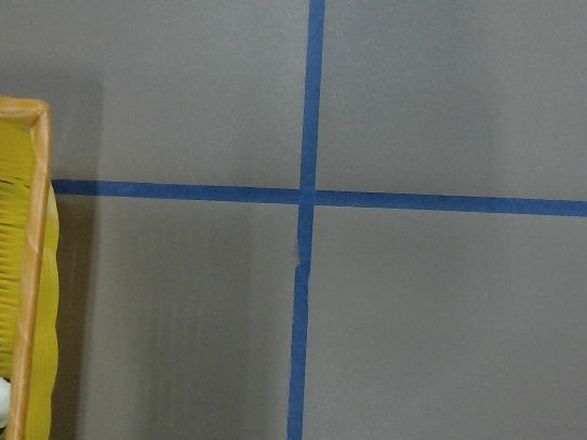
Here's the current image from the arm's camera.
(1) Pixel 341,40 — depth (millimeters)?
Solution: 333 mm
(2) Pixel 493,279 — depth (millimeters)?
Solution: 318 mm
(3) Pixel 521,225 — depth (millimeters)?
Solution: 318 mm
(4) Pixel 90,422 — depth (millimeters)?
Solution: 332 mm
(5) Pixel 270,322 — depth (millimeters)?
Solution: 327 mm
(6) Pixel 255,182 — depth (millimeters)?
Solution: 333 mm
